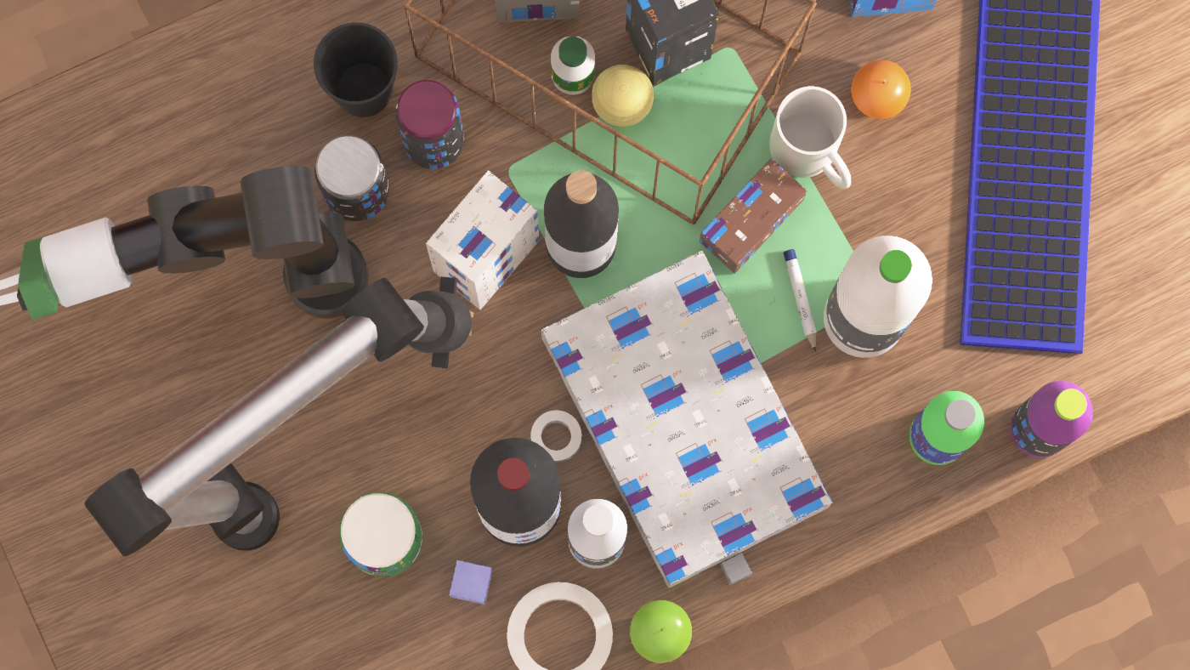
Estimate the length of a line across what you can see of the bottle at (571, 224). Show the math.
Real span ≈ 7.3 cm
Endpoints: (545, 224), (617, 224)
Apparent span = 617 − 545 = 72 px
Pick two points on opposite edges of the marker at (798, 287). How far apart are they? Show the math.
Real span ≈ 11.1 cm
Endpoints: (788, 250), (815, 351)
Apparent span = √((815 − 788)² + (351 − 250)²) = 105 px
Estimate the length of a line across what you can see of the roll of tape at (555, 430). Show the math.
Real span ≈ 5.5 cm
Endpoints: (539, 416), (577, 451)
Apparent span = √((577 − 539)² + (451 − 416)²) = 52 px
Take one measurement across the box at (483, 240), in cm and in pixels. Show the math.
Real span ≈ 10.8 cm
Endpoints: (452, 277), (520, 197)
Apparent span = √((520 − 452)² + (277 − 197)²) = 105 px
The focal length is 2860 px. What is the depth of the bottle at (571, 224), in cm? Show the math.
Depth = focal length × real span ÷ apparent span = 2860 × 7.3 ÷ 72 = 290.0 cm
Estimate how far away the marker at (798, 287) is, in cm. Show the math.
Depth = focal length × real span ÷ apparent span = 2860 × 11.1 ÷ 105 = 302.3 cm
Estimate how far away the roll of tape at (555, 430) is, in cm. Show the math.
Depth = focal length × real span ÷ apparent span = 2860 × 5.5 ÷ 52 = 302.5 cm
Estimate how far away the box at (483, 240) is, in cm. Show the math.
Depth = focal length × real span ÷ apparent span = 2860 × 10.8 ÷ 105 = 294.2 cm
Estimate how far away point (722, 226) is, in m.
3.025
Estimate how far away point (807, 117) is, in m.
3.094
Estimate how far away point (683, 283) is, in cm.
300.8
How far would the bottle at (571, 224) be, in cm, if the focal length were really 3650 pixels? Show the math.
Depth = focal length × real span ÷ apparent span = 3650 × 7.3 ÷ 72 = 370.1 cm
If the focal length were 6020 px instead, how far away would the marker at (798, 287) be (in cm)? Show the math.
Depth = focal length × real span ÷ apparent span = 6020 × 11.1 ÷ 105 = 636.4 cm
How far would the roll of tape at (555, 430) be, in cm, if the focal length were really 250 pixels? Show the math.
Depth = focal length × real span ÷ apparent span = 250 × 5.5 ÷ 52 = 26.4 cm
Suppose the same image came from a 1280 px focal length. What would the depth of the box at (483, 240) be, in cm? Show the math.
Depth = focal length × real span ÷ apparent span = 1280 × 10.8 ÷ 105 = 131.7 cm
